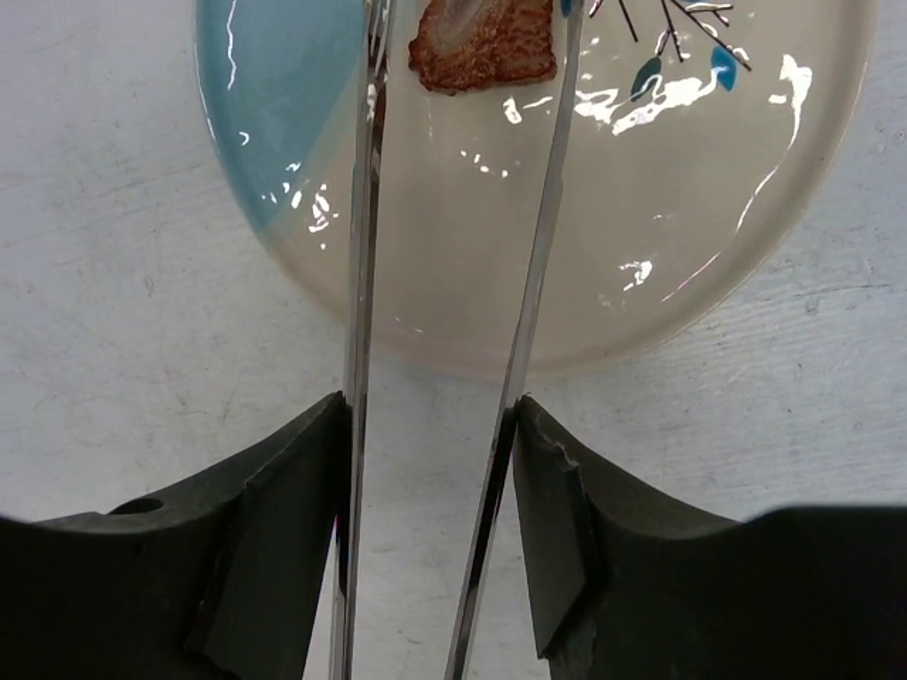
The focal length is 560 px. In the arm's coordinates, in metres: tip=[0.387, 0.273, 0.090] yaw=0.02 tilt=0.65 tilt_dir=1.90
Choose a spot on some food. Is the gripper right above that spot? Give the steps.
Food: at (474, 43)
Where the gripper would land: (474, 349)
Gap right in the picture ≈ -0.001 m
Gap up in the picture ≈ 0.102 m
Picture right, in the arm's axes = (cos(yaw), sin(yaw)) = (cos(0.02), sin(0.02)) = (1.000, 0.020)
Picture up, in the arm's axes = (-sin(yaw), cos(yaw)) = (-0.020, 1.000)
Move = gap right * picture right + gap up * picture up = -0.001 * (1.000, 0.020) + 0.102 * (-0.020, 1.000) = (-0.003, 0.102) m
Target = tip + move = (0.387, 0.273) + (-0.003, 0.102) = (0.384, 0.375) m
Length of the move = sqrt((-0.003)^2 + 0.102^2) = 0.102 m
Lined up (within 0.02 m)? 0.102 >= 0.02, so no
